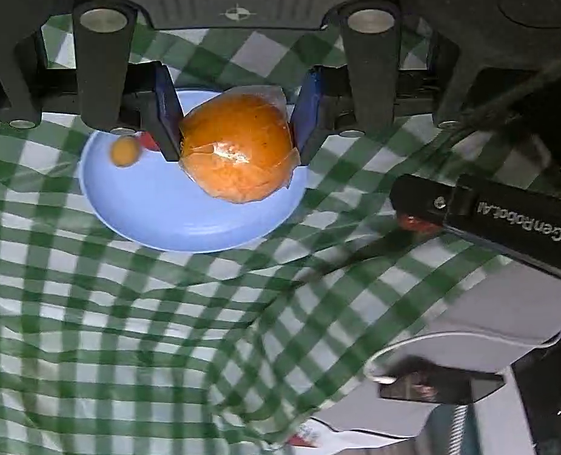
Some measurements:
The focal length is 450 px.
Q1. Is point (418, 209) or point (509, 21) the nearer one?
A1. In the comparison between point (418, 209) and point (509, 21), the closer to the camera is point (509, 21).

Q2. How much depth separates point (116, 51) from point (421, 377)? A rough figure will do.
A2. Measured from the camera, point (421, 377) sits behind point (116, 51) by 39 centimeters.

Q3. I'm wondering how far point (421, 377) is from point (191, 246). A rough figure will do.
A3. The distance from point (191, 246) to point (421, 377) is 29 centimeters.

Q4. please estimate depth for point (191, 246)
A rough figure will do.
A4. The distance from the camera to point (191, 246) comes out to 46 centimeters.

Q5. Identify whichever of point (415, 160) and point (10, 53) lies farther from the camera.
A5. Between point (415, 160) and point (10, 53), the greater distance from the camera belongs to point (415, 160).

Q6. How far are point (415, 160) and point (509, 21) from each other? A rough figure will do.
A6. A straight line from point (415, 160) to point (509, 21) would be 38 centimeters long.

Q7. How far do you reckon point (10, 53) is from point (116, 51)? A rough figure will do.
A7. Point (116, 51) lies at a distance from point (10, 53) of about 2 centimeters.

